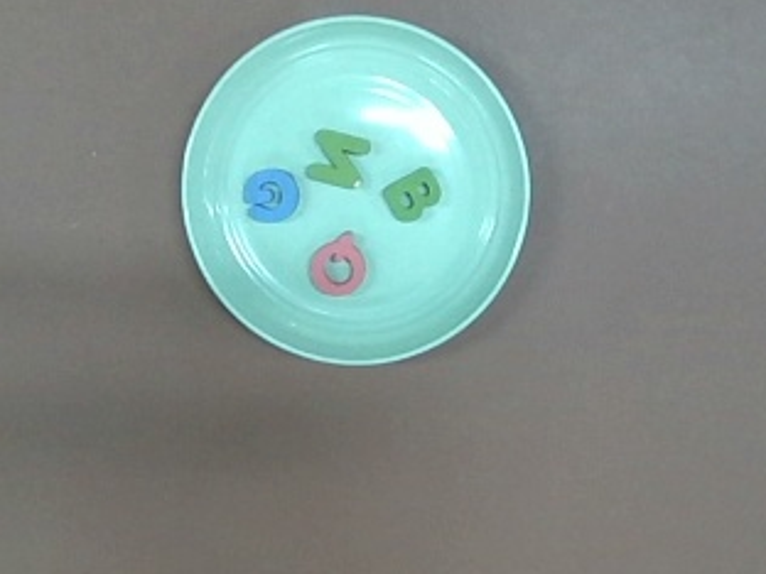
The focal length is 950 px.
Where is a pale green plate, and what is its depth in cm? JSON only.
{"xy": [354, 163], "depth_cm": 56.1}
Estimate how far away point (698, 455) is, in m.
0.59
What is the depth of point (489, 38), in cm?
55.2
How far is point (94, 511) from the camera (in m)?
0.60
